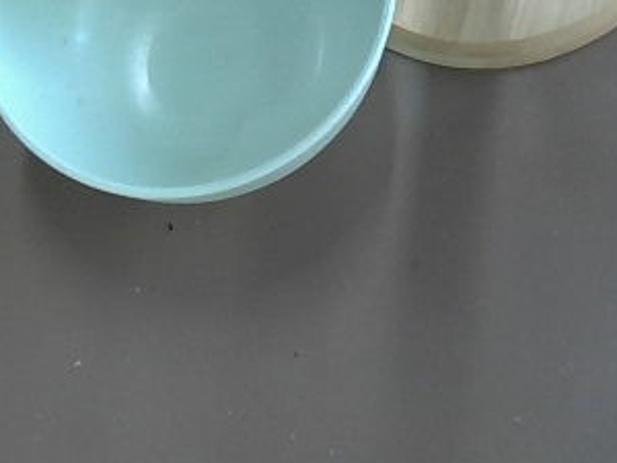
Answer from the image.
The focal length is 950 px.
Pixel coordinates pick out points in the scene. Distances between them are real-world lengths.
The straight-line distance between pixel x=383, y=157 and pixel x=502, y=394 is 3.6 inches.
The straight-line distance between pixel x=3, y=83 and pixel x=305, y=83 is 3.8 inches.
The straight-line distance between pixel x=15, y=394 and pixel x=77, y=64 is 4.6 inches.
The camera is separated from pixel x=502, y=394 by 12.3 inches.
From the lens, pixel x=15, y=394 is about 13.4 inches away.
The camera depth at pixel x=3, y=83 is 12.1 inches.
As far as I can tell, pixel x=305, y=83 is 13.0 inches from the camera.
